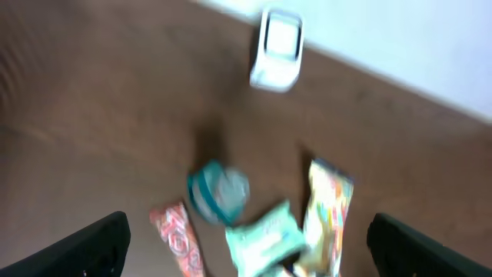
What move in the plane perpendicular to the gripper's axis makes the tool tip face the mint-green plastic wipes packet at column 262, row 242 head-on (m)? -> right: 0.023; down: 0.240
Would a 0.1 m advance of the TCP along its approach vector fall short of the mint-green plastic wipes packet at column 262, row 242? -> yes
